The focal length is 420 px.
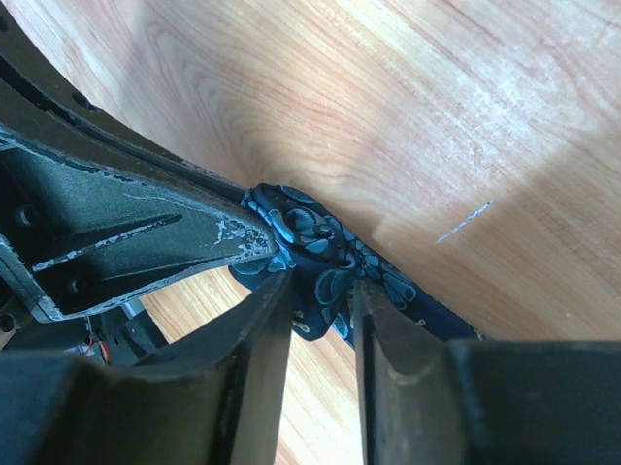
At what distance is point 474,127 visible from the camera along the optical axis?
0.370ft

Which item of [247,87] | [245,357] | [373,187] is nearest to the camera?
[245,357]

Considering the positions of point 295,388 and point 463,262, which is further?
point 295,388

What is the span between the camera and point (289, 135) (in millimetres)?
159

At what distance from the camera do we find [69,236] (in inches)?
5.86

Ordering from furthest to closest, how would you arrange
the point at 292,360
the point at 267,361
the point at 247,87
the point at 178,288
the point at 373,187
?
the point at 178,288 → the point at 292,360 → the point at 247,87 → the point at 373,187 → the point at 267,361

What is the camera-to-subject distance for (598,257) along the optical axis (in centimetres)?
10.1

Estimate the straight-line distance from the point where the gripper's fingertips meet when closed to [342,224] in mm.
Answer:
21

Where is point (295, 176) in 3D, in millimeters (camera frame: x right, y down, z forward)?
(-5, -22, 163)

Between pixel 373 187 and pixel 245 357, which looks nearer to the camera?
pixel 245 357

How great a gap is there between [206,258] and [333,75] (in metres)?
0.080

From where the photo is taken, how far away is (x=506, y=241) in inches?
4.55

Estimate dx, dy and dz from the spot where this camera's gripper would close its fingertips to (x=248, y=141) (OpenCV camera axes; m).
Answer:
(-0.030, -0.055, 0.025)

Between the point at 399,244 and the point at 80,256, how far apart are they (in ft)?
0.368

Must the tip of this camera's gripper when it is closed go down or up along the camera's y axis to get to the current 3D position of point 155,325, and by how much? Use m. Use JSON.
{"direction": "down", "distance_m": 0.048}

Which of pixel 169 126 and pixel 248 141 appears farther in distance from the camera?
pixel 169 126

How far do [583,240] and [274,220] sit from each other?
0.096 meters

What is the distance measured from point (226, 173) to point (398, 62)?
9.7 centimetres

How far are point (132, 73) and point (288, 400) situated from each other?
0.185m

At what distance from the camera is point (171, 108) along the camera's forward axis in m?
0.205

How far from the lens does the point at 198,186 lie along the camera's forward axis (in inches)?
5.87

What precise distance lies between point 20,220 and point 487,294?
0.484 feet

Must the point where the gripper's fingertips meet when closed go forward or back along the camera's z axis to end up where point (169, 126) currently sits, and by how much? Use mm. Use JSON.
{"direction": "forward", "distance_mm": 61}

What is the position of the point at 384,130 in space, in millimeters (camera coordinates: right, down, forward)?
(24, -33, 131)

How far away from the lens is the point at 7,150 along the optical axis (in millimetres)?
128

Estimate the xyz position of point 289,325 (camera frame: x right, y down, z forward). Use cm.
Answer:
(-0.7, 3.3, 14.9)

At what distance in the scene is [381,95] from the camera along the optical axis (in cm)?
12.9
